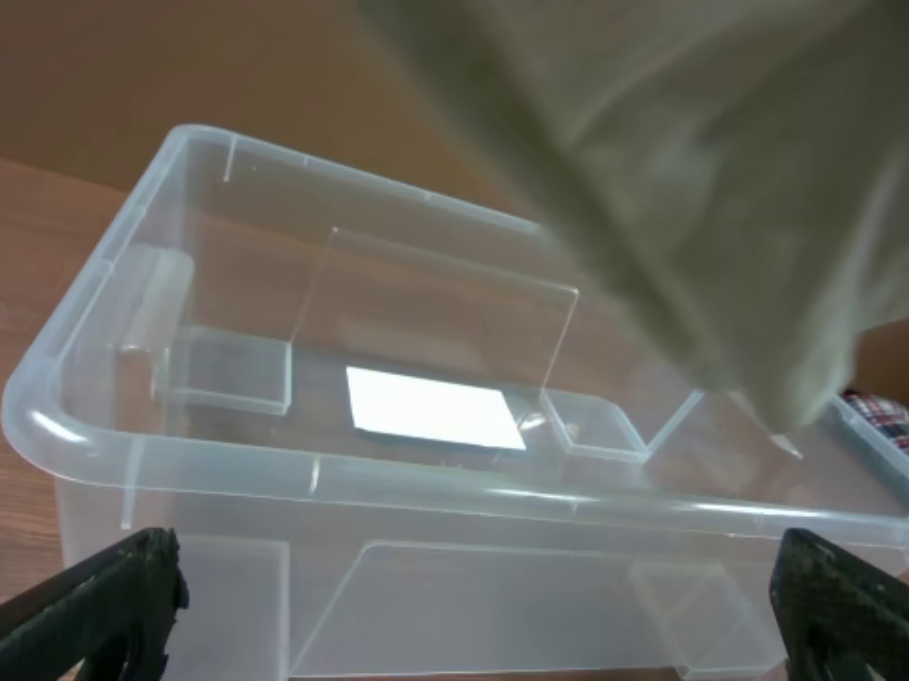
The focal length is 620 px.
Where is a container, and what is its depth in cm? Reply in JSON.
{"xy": [63, 426], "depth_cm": 14.4}
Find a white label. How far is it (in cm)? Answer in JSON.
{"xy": [432, 409], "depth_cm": 42.6}
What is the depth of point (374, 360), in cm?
44.7
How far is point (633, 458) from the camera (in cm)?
47.0
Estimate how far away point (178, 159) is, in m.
0.305
